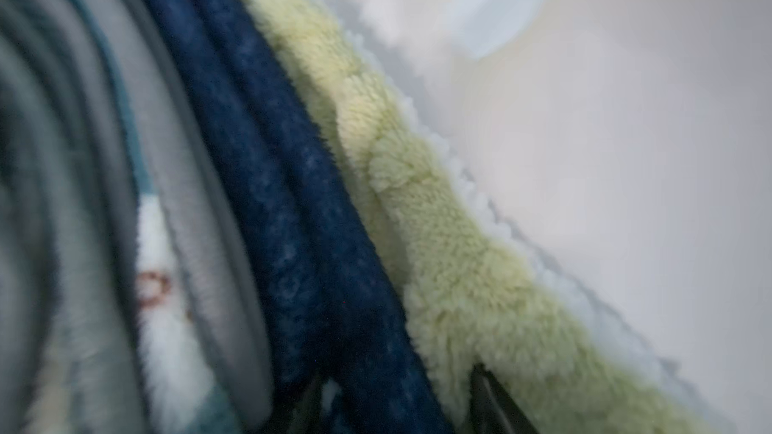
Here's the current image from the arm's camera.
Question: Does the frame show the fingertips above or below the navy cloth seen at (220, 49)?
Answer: below

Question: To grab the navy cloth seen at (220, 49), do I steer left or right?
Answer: left

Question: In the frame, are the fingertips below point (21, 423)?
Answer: no

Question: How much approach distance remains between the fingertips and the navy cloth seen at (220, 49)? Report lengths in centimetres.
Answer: about 4.9 cm

